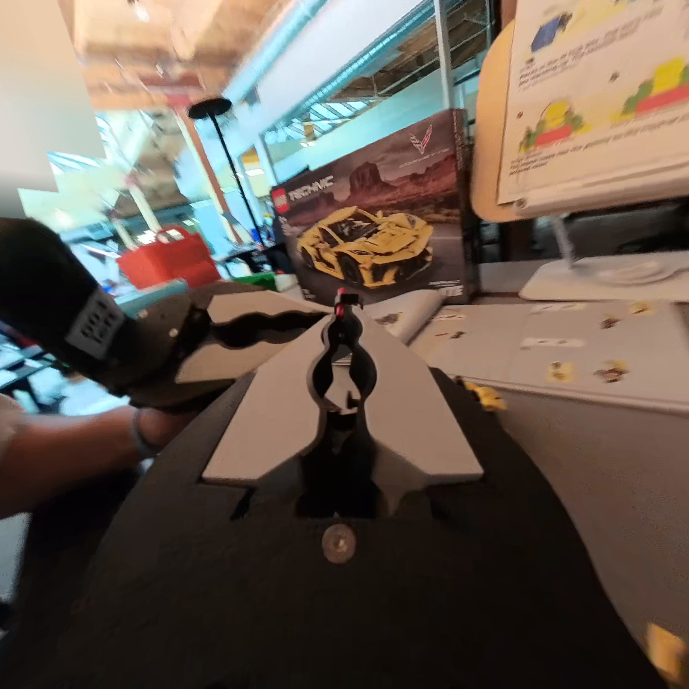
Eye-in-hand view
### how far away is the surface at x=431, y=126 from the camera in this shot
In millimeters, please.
About 379 mm

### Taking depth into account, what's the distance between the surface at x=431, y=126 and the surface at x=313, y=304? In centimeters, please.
About 35.7 cm

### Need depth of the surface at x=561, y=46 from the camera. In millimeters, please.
About 324 mm

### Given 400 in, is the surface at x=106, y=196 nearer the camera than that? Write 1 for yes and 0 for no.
1

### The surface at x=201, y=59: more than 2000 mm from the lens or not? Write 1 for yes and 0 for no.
1

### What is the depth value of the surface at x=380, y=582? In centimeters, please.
About 4.5 cm

